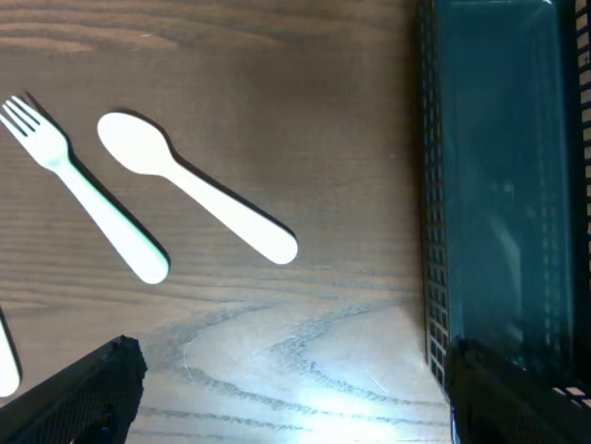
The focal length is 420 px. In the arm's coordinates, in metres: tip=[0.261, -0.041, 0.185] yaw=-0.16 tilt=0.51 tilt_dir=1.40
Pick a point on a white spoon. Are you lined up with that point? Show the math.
White spoon: at (133, 140)
Going straight down, the gripper lands at: (286, 274)
Offset right in the picture ~ -0.107 m
Offset up in the picture ~ 0.093 m
Picture right, in the arm's axes = (cos(yaw), sin(yaw)) = (cos(-0.16), sin(-0.16)) = (0.987, -0.159)
Picture up, in the arm's axes = (-sin(yaw), cos(yaw)) = (0.159, 0.987)
Move = offset right * picture right + offset up * picture up = -0.107 * (0.987, -0.159) + 0.093 * (0.159, 0.987) = (-0.091, 0.109) m
New position = tip + move = (0.261, -0.041) + (-0.091, 0.109) = (0.170, 0.068) m
Distance to move = sqrt((-0.091)**2 + 0.109**2) = 0.142 m
Lined up (within 0.02 m)? 0.142 >= 0.02, so no
